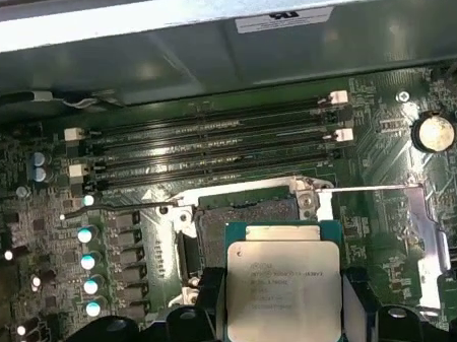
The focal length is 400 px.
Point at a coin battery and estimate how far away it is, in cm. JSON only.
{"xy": [431, 130], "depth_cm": 22.7}
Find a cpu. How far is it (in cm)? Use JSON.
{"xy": [283, 288], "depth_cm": 15.1}
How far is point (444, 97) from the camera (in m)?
0.234
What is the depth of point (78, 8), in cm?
8.8
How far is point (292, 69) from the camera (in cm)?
21.0
